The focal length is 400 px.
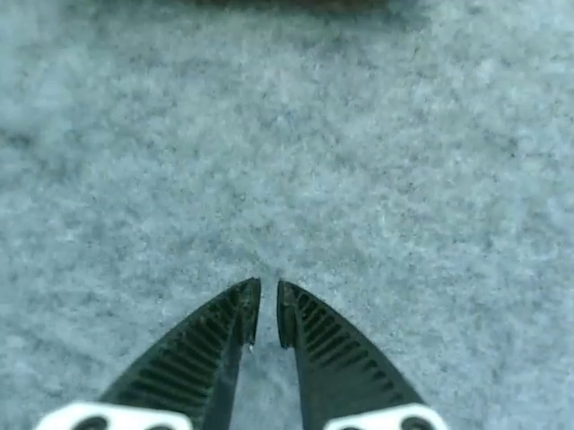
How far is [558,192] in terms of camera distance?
144 mm

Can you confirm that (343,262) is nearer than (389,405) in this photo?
No

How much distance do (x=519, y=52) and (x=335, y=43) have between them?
69mm

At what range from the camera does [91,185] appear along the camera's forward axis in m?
0.137

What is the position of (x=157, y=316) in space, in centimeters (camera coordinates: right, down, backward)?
(-4.5, 3.3, -13.2)

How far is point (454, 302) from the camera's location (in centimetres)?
13.7

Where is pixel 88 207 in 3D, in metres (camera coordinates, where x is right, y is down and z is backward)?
(-0.070, -0.003, -0.136)

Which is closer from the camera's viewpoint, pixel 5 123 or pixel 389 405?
pixel 389 405

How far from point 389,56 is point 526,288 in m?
0.095

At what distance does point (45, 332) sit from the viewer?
130 millimetres

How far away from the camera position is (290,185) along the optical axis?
0.140 meters

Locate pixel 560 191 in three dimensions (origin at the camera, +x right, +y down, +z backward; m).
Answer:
(0.094, -0.009, -0.144)

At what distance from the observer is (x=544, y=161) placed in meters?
0.146

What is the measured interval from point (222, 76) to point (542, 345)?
144 mm

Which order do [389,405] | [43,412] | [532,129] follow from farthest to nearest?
[532,129]
[43,412]
[389,405]

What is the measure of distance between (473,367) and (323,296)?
0.055 meters

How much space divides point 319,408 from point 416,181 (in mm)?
88

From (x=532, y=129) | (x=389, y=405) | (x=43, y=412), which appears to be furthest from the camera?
(x=532, y=129)

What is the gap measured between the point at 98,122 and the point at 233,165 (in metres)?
0.049

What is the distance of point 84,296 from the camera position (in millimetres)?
132

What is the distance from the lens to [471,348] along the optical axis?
0.135 m

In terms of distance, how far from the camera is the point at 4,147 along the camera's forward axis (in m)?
0.138
